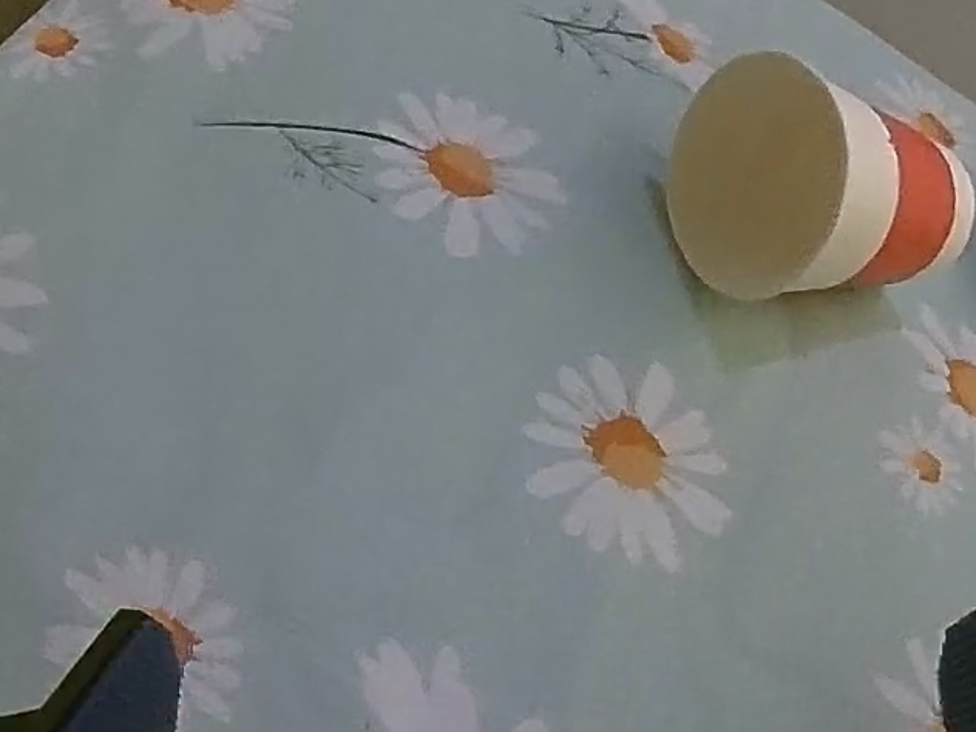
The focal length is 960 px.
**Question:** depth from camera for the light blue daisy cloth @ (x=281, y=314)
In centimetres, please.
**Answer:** 23.0

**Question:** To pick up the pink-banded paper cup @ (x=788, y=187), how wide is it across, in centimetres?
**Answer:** 6.6

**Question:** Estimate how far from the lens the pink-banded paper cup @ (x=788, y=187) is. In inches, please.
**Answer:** 10.5

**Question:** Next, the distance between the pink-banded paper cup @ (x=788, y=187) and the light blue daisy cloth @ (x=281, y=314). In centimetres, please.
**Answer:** 14.4

